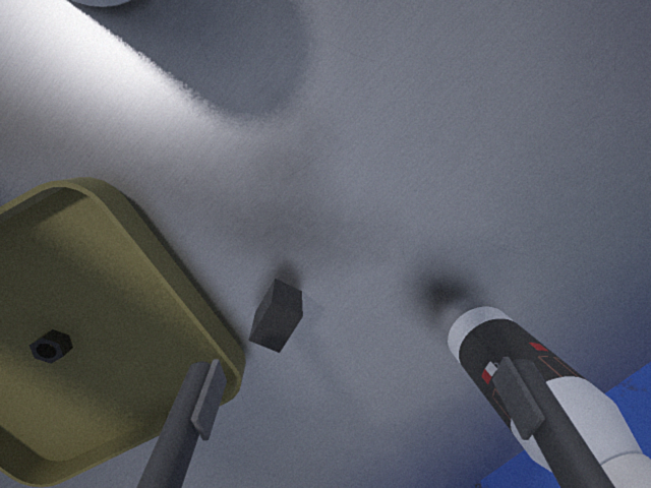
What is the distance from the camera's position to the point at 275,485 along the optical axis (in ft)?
0.799

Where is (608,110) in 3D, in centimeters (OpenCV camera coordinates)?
(16.5, -7.8, 16.8)

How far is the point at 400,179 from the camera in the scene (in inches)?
6.67

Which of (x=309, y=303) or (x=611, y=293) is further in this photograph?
(x=611, y=293)

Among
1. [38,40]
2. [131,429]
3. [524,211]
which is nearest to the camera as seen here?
[38,40]

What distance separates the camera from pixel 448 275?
194 mm

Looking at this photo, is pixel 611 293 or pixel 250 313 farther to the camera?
pixel 611 293

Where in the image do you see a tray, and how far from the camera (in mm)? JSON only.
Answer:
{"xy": [104, 325], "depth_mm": 178}

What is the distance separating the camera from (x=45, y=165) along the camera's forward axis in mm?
149

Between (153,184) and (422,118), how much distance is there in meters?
0.152

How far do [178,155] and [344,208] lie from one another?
3.74 inches

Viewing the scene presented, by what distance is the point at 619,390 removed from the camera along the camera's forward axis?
1.391ft

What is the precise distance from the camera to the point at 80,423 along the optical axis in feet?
0.655

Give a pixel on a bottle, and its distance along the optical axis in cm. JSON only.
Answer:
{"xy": [578, 397], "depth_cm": 13.2}

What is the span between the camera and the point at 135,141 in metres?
0.150

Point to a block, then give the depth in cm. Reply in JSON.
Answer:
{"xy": [277, 316], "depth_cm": 15.8}

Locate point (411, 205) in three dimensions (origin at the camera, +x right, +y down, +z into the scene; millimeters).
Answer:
(52, -23, 175)

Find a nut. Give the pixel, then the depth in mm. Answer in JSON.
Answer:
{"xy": [49, 351], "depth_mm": 176}

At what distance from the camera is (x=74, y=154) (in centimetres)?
14.9

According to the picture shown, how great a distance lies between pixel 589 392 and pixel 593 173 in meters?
0.130

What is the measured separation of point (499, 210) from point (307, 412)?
0.198 metres
